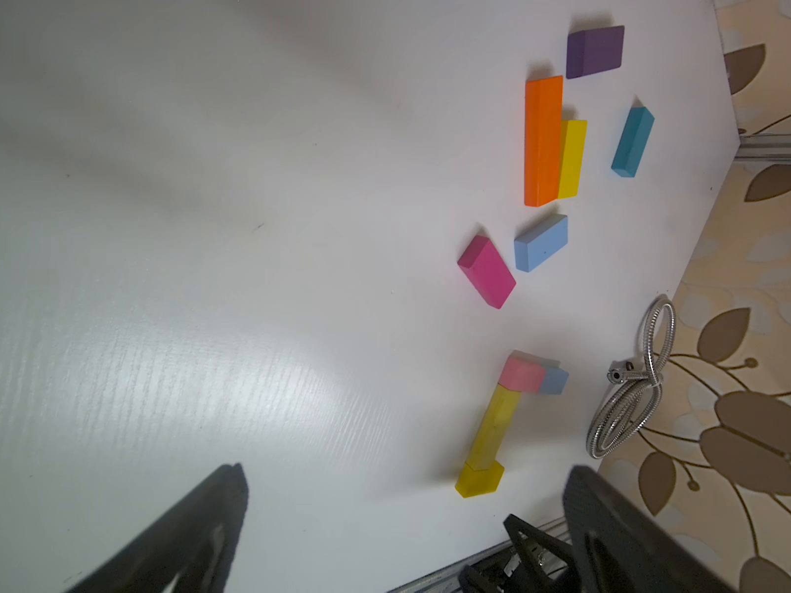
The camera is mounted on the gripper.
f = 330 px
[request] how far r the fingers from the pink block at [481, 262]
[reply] ~19.2 centimetres.
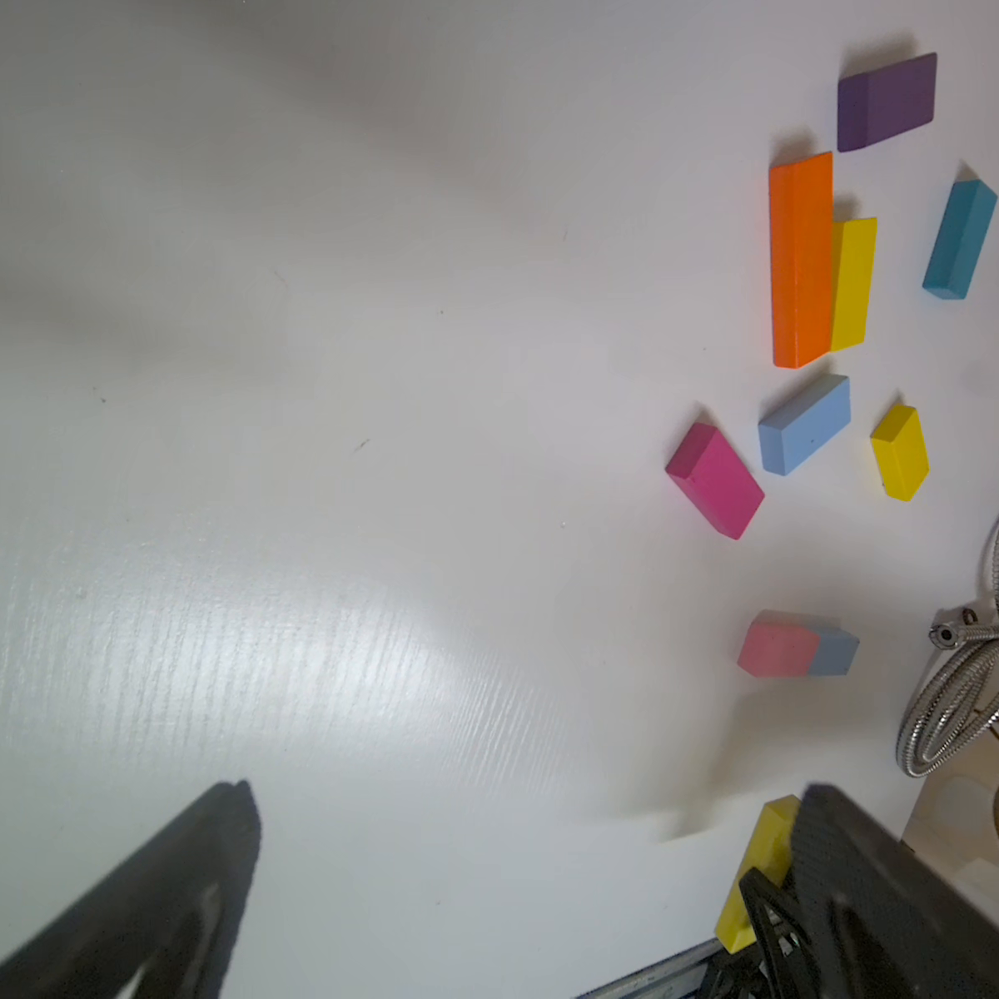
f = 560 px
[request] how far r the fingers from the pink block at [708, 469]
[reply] ~20.6 centimetres.
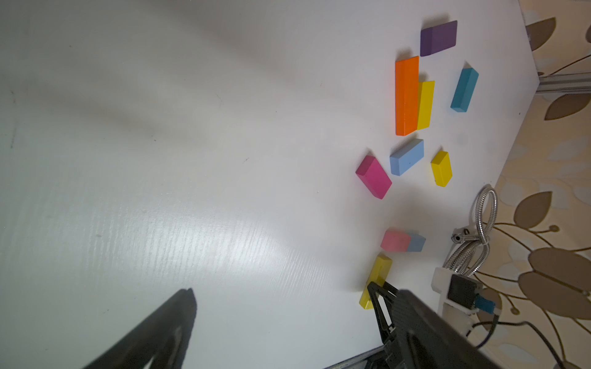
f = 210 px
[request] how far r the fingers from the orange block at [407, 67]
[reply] ~28.1 centimetres.
